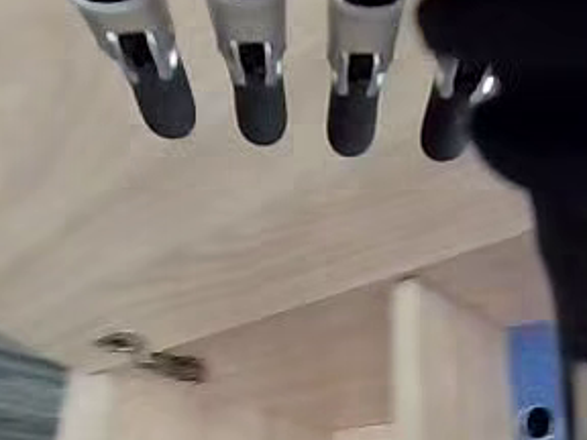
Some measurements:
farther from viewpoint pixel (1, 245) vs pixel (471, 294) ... pixel (1, 245)
